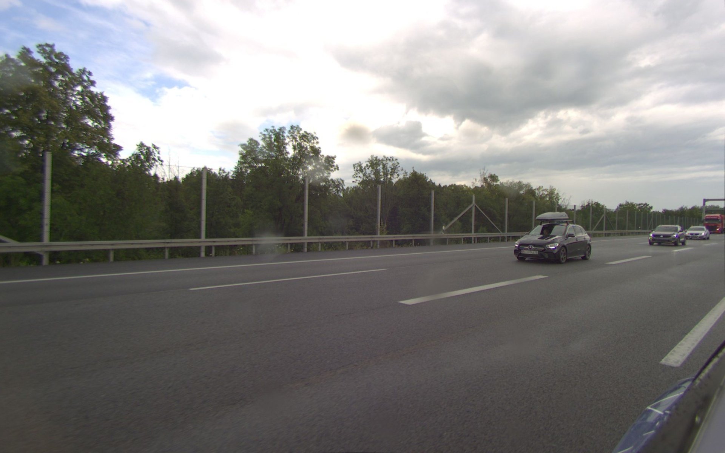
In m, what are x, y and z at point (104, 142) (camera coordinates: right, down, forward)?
(-23.57, -7.13, 34.81)

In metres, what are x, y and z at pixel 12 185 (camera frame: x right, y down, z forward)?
(-25.44, -2.58, 27.64)

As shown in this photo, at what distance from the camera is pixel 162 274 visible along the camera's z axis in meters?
10.5

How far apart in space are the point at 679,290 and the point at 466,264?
5.98m

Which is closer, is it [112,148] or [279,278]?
[279,278]

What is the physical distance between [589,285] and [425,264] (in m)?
5.17

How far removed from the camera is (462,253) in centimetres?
1848

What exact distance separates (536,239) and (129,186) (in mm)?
29749

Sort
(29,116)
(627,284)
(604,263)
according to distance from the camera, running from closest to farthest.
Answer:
(627,284) → (604,263) → (29,116)

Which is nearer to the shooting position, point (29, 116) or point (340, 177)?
point (29, 116)

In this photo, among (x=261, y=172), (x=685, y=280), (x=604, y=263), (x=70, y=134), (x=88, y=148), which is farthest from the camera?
(x=261, y=172)

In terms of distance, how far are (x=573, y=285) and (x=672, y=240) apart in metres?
26.5

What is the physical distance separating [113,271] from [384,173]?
67844 millimetres

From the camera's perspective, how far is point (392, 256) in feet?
53.5

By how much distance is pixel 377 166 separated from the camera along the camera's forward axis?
75.8 metres

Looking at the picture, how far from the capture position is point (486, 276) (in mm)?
10500

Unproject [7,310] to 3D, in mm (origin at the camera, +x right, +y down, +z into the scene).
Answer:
(-5718, 1395, 6126)

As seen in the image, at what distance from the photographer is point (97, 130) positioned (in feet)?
113

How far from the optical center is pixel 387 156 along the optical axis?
79508 millimetres

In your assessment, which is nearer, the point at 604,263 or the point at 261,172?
the point at 604,263

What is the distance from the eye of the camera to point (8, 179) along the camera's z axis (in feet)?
90.4

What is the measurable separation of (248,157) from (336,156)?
1056 cm

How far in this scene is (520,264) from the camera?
13.6 m
